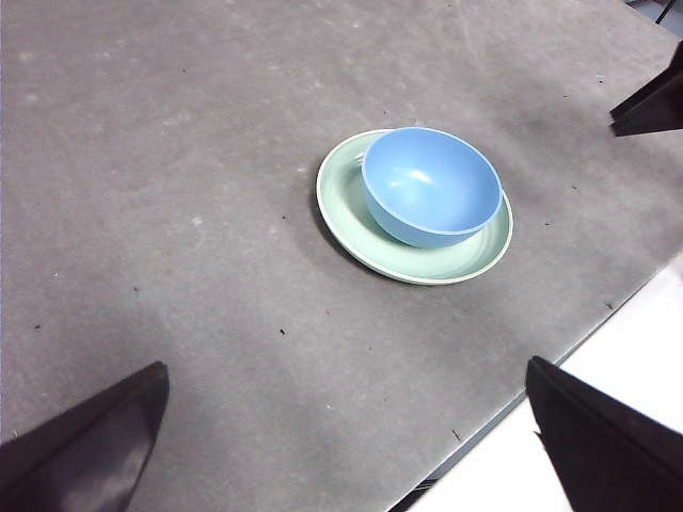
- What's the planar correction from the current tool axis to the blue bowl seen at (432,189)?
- right: 8.5 cm; down: 4.0 cm
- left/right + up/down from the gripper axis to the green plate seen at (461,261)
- right: 10.8 cm; down: 9.9 cm
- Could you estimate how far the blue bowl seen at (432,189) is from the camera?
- 50.4 cm
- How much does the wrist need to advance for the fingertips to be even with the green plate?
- 33.5 cm
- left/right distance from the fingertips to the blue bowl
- right: 8.5 cm
